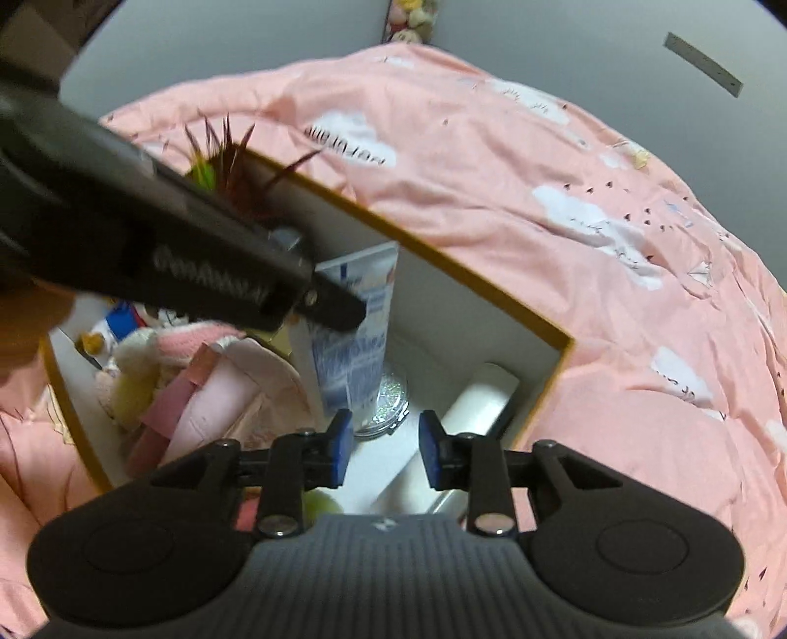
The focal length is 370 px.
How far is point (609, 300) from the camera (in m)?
0.360
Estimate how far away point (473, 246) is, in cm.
36.8
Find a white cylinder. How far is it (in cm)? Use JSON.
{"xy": [483, 397], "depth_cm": 21.1}
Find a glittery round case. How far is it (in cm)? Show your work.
Location: (390, 406)
Edge pixels: (372, 440), (403, 380)
Size in the image = sqrt((403 - 372)^2 + (440 - 380)^2) = 68 px
Actual size: about 4.9 cm
Distance from the camera = focal length * actual size / size in the image = 370 * 4.9 / 68 = 26.7 cm
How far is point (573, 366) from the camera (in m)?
0.296
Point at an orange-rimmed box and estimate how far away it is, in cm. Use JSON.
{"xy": [471, 290], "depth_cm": 19.1}
